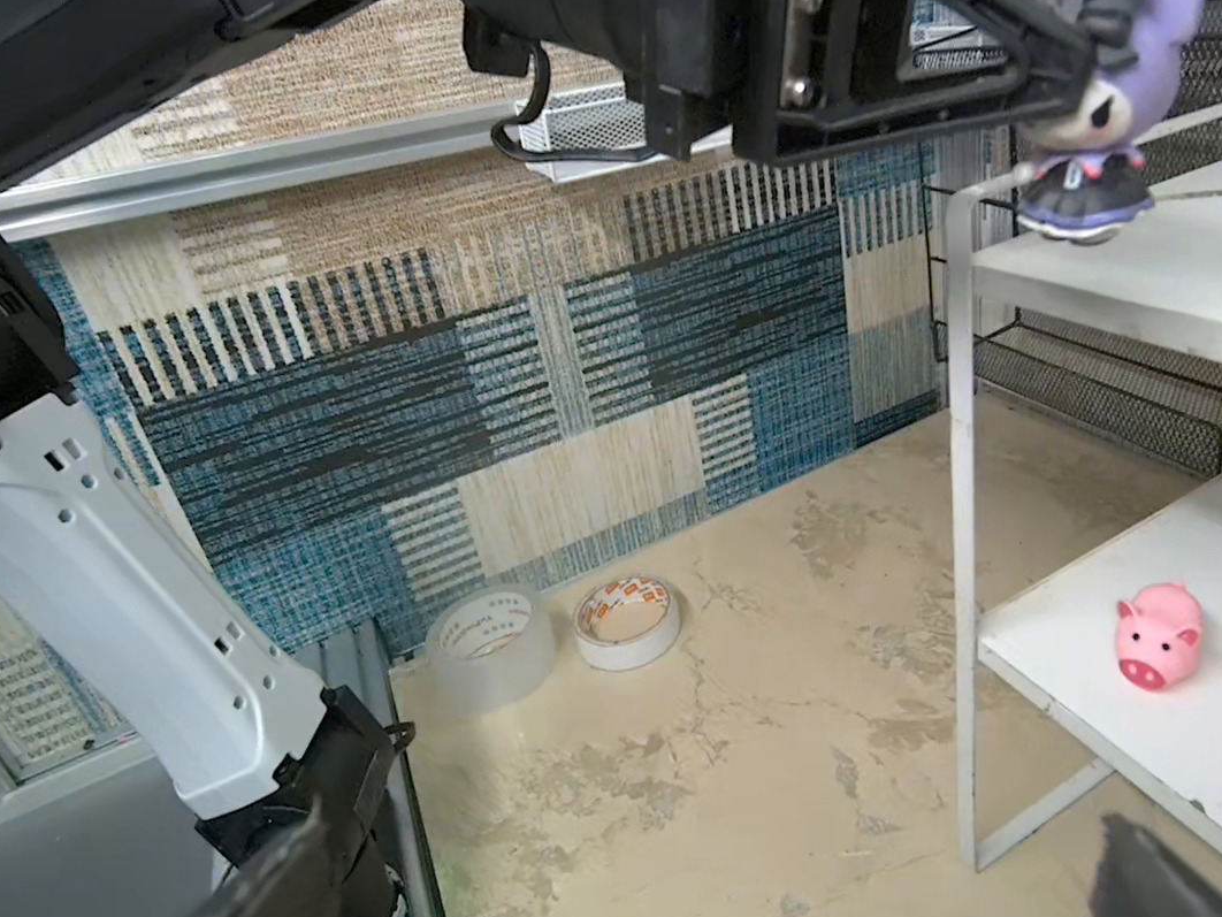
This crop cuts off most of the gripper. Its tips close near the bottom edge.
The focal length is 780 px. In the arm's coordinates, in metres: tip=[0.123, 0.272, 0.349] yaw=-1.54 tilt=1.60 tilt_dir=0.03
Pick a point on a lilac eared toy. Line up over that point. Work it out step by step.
Lilac eared toy: pixel (1100, 79)
Going straight down, the gripper lands: below the image
Error right in the image ≈ 0.101 m
Error up in the image ≈ 0.130 m
Image right, in the arm's axes = (cos(yaw), sin(yaw)) = (cos(-1.54), sin(-1.54)) = (0.031, -1.000)
Image up, in the arm's axes = (-sin(yaw), cos(yaw)) = (1.000, 0.031)
Move = error right × image right + error up × image up = 0.101 × (0.031, -1.000) + 0.130 × (1.000, 0.031) = (0.133, -0.097) m
Target = tip + move = (0.123, 0.272) + (0.133, -0.097) = (0.256, 0.175) m
Length of the move = √(0.133² + (-0.097)²) = 0.165 m
Lined up already (within 0.02 m)? 0.165 ≥ 0.02, so no
